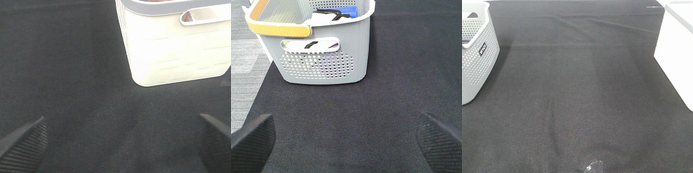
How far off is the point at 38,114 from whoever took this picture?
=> 41.6 cm
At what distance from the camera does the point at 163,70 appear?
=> 38.9 cm
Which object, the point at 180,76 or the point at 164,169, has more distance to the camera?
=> the point at 180,76
